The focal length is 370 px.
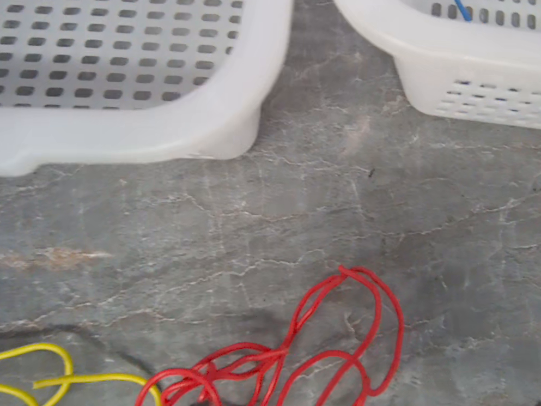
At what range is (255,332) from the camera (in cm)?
19.0

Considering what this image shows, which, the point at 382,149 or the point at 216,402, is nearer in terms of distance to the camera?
the point at 216,402

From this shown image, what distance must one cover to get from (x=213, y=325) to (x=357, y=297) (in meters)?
0.073

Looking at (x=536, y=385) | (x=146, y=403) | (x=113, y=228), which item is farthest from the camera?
(x=113, y=228)

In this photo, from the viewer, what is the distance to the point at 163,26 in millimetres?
235

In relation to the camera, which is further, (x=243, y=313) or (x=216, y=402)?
(x=243, y=313)

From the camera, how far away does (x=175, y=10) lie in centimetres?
23.6

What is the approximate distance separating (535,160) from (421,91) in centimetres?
8.4

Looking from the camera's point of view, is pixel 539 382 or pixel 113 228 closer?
pixel 539 382

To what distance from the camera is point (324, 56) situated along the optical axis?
0.215 m

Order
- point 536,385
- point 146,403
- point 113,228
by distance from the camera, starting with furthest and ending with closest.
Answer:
point 113,228 → point 146,403 → point 536,385

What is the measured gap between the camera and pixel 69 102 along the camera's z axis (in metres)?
0.236

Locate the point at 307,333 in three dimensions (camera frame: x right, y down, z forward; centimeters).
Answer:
(2.0, 6.1, 18.3)

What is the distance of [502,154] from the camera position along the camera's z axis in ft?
0.585

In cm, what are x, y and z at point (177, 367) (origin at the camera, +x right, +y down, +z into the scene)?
(-4.1, 7.4, 19.3)

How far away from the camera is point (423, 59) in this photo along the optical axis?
0.093 m

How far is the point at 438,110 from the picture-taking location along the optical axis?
0.171 meters

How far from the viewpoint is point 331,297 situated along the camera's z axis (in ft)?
0.604

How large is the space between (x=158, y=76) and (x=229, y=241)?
9.5 centimetres

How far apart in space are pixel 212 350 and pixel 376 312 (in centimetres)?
8.3

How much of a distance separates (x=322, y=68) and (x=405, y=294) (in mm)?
128

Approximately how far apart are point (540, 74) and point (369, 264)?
118mm

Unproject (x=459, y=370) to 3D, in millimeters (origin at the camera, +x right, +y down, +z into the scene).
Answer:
(92, 78, 161)
